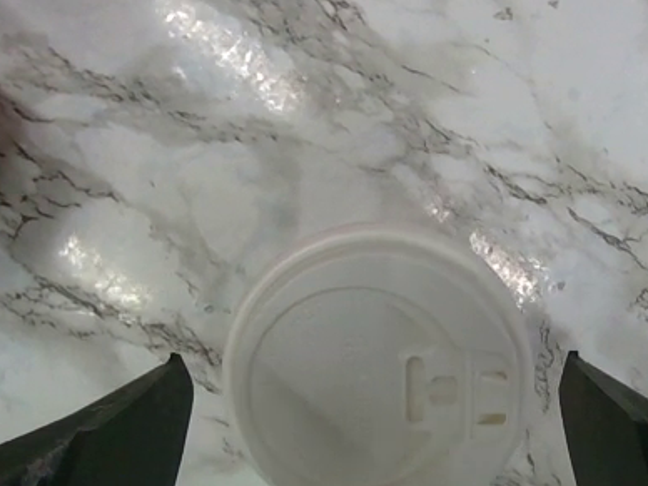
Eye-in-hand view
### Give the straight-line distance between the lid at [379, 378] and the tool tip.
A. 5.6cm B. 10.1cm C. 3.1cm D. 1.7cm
C. 3.1cm

